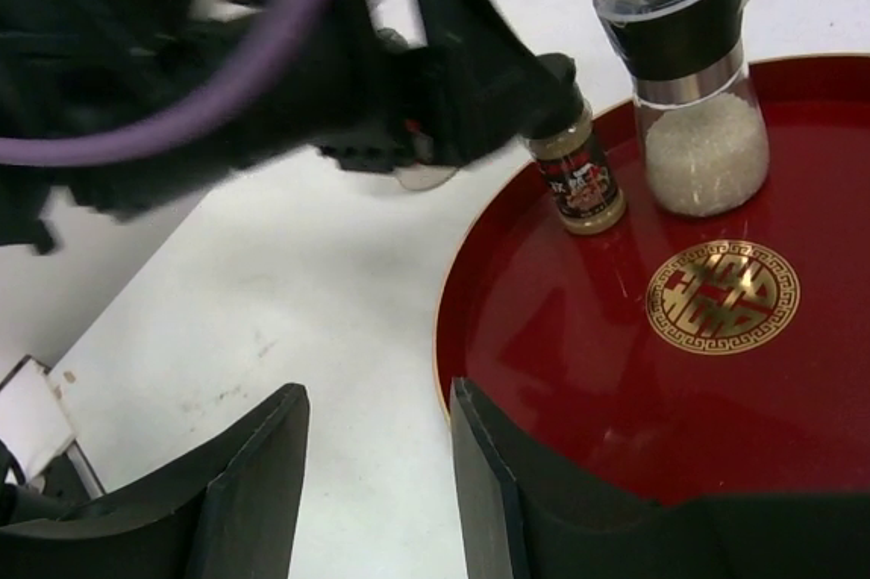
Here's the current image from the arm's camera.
Q1. In gripper-forward terms, how far away is the jar at [670, 3] from the tips? (in inches) Just the number.
A1. 6.7

Q2. how far sideways is the jar at [670, 3] from the tool tip
(in inches)
A2. 4.6 right

